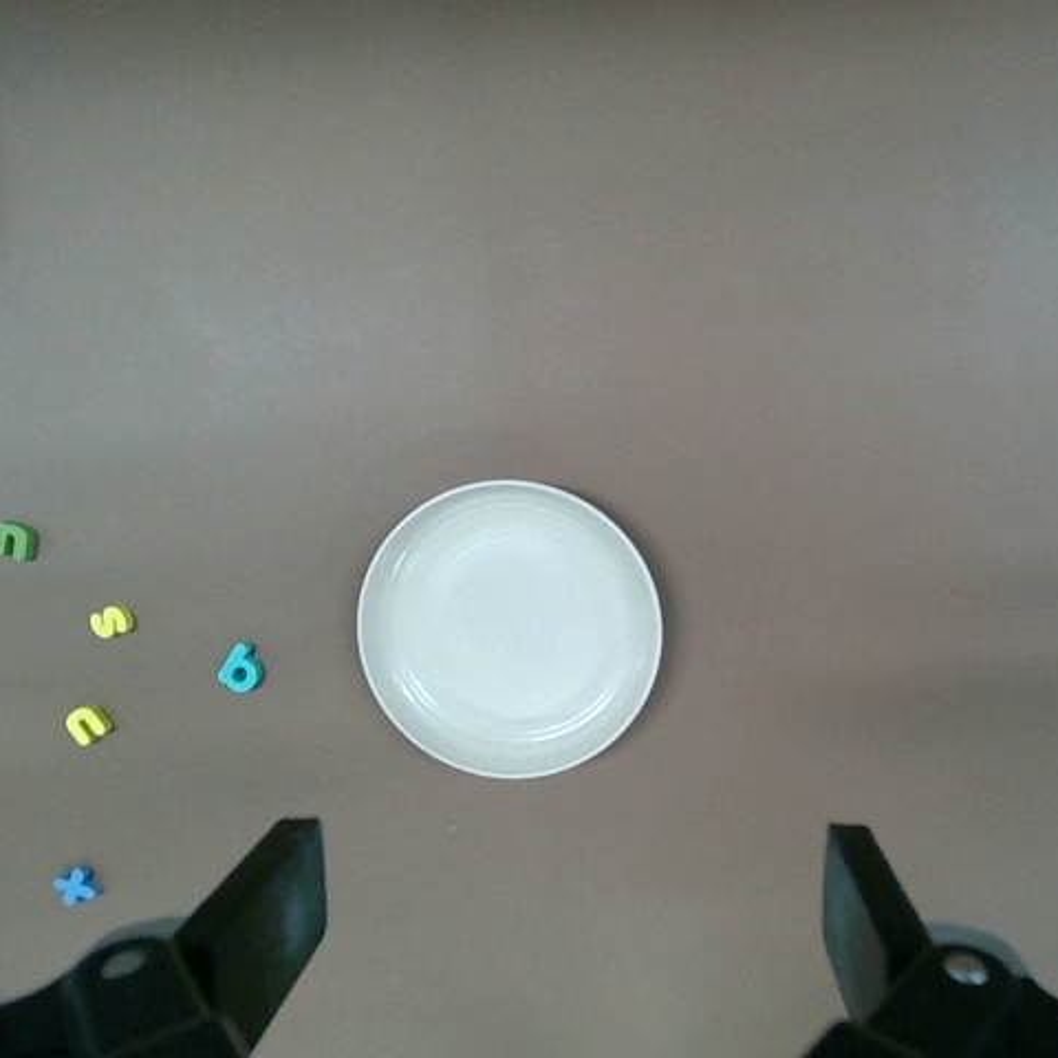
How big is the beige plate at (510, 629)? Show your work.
Real span: about 20.0 cm
Opposite edges: (358, 630), (664, 630)
Span in pixels = 664 - 358 = 306 px
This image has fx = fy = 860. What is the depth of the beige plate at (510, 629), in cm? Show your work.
Depth = focal length * real span / span in pixels = 860 * 20.0 / 306 = 56.2 cm
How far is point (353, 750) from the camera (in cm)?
59.6
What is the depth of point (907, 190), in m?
0.528
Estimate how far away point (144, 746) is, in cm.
60.2
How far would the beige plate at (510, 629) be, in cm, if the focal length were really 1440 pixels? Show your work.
Depth = focal length * real span / span in pixels = 1440 * 20.0 / 306 = 94.1 cm
